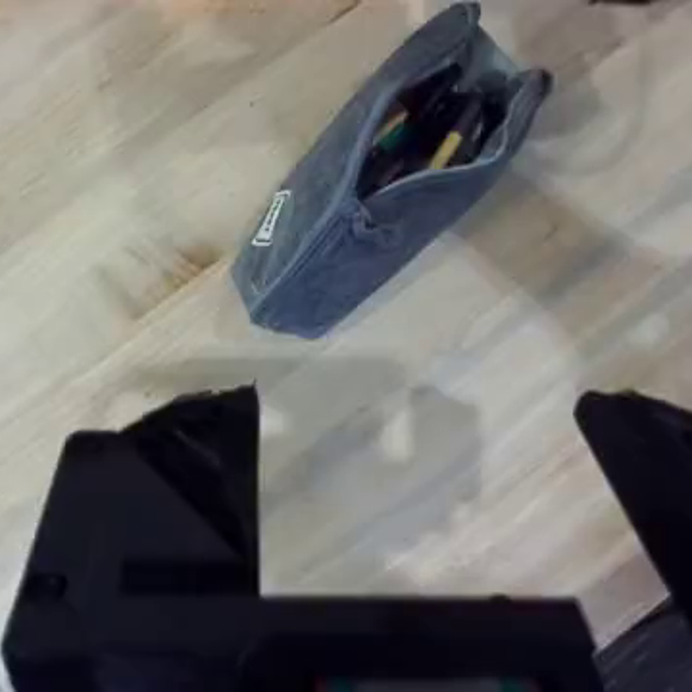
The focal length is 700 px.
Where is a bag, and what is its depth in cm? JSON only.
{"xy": [345, 229], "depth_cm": 38.9}
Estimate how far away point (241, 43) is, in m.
0.49
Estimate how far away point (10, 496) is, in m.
0.46
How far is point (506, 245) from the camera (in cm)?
48.2
